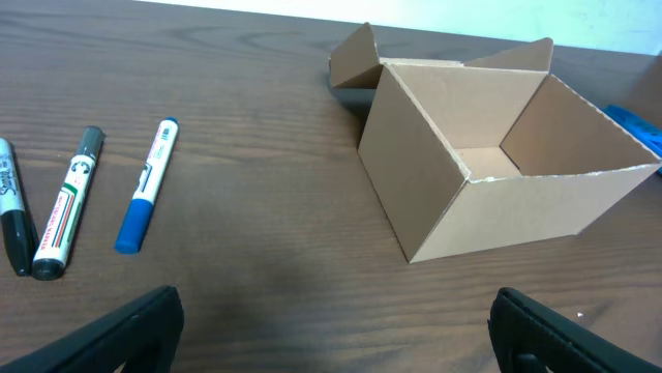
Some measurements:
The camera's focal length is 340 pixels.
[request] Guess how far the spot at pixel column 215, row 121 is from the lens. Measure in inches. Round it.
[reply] 13 inches
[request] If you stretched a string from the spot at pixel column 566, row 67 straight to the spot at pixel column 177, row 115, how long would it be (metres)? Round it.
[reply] 0.70 metres
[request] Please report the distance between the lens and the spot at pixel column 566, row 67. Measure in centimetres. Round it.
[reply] 64 centimetres
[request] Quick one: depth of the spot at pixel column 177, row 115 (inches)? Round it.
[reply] 13 inches
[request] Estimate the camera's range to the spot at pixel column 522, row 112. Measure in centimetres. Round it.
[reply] 37 centimetres
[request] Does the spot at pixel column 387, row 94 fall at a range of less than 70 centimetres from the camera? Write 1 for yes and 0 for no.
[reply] 1
